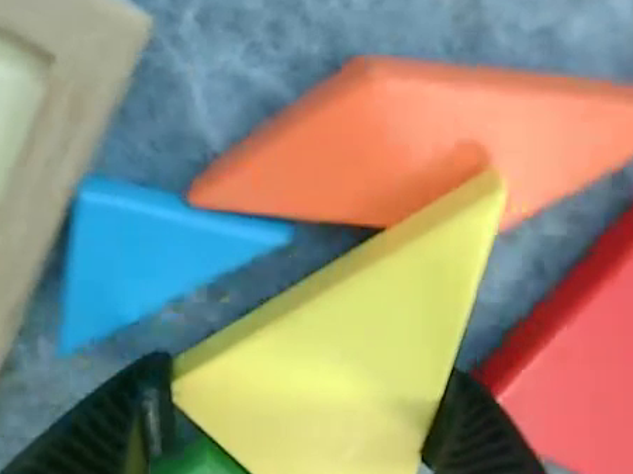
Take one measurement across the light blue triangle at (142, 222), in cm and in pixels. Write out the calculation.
Physical size ≈ 2.1 cm
Edges: (123, 183), (179, 295)
Size in pixels = sqrt((179 - 123)^2 + (295 - 183)^2) = 125 px
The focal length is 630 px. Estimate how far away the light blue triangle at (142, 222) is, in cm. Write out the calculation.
Depth = focal length * physical size / size in pixels = 630 * 2.1 / 125 = 10.6 cm
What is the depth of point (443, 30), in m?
0.09
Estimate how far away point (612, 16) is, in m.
0.09
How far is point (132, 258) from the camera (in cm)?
10.3
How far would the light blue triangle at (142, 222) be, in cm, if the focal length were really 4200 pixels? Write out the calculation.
Depth = focal length * physical size / size in pixels = 4200 * 2.1 / 125 = 70.6 cm
